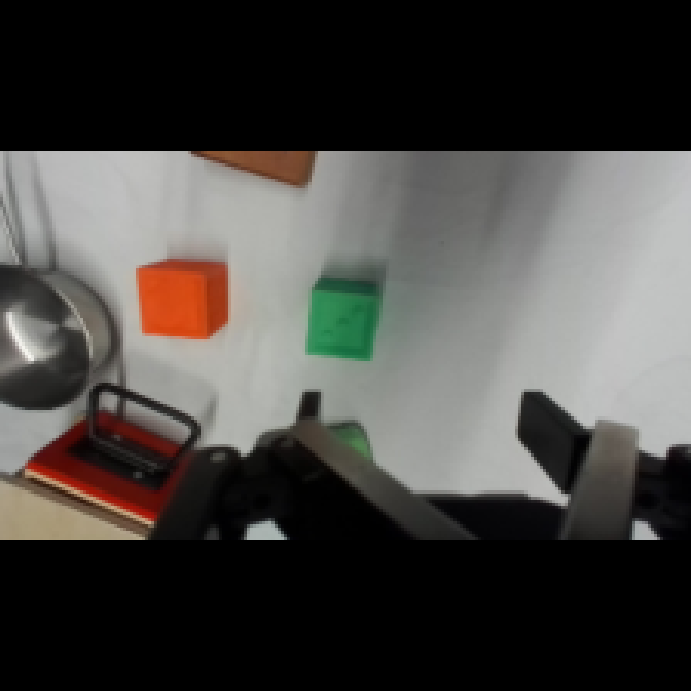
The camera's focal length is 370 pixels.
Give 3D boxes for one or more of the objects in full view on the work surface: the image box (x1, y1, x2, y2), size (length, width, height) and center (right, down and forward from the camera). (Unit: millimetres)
1. green object: [308, 278, 383, 361], [59, 55, 53], [0, -26, 320] mm
2. orange cube: [139, 259, 228, 339], [60, 60, 49], [-134, -42, 323] mm

